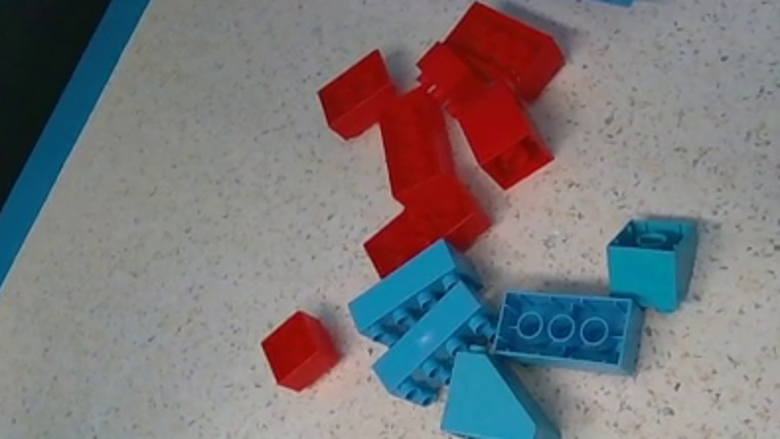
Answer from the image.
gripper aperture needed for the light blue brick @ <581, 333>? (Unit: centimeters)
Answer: 3.3 centimeters.
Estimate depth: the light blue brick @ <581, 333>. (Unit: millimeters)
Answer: 355 millimeters.
